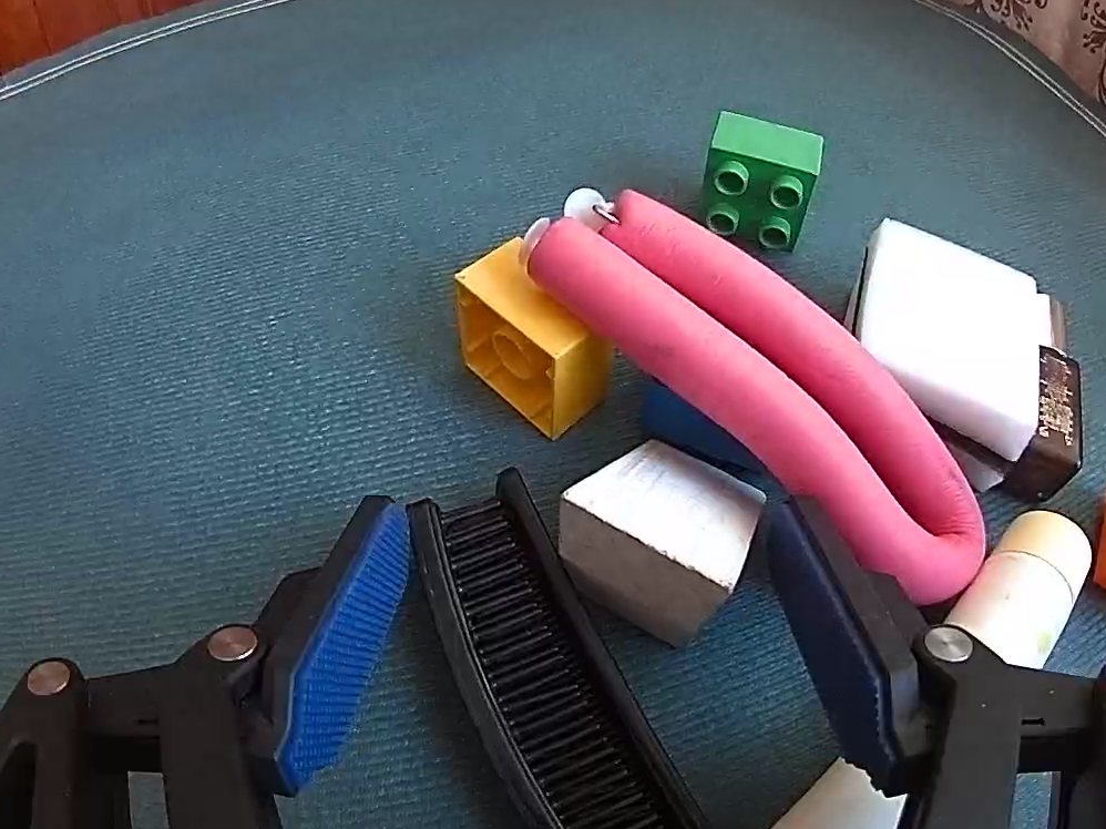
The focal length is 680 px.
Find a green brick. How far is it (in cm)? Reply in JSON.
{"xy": [763, 180], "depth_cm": 18.2}
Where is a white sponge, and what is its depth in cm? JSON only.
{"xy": [951, 335], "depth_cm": 14.2}
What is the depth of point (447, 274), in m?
0.191
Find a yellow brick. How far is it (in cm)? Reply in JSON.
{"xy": [530, 351], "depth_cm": 14.2}
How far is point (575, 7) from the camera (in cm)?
32.8
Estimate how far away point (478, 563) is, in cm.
12.2
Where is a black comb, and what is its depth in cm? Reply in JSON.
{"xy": [563, 734], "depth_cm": 9.9}
